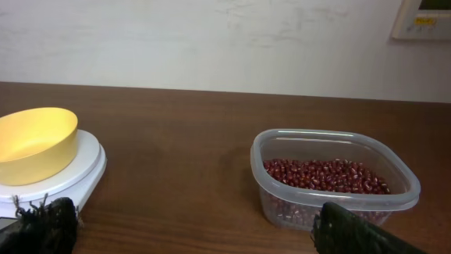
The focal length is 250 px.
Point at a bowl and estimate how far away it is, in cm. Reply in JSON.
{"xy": [19, 148], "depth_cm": 34.2}
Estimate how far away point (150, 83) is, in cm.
63.8
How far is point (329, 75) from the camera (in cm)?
58.0
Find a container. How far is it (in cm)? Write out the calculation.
Position in the image: (292, 203)
Opposite edges: (256, 179), (417, 179)
Span in the image = 417 − 256 = 161 px
Real span ≈ 15.7 cm
Depth = focal length × real span ÷ span in the image = 250 × 15.7 ÷ 161 = 24.4 cm
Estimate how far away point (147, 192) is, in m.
0.334
